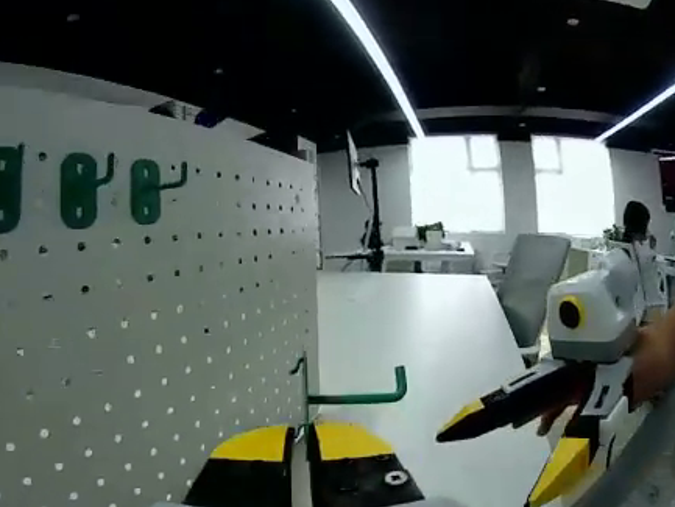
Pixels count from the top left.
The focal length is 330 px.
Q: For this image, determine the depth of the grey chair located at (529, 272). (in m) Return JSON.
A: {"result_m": 1.07}
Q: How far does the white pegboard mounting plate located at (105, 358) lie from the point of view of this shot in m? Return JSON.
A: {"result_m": 0.16}
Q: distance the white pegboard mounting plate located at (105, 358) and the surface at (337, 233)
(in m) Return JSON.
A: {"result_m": 5.29}
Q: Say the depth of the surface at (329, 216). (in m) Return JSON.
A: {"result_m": 5.47}
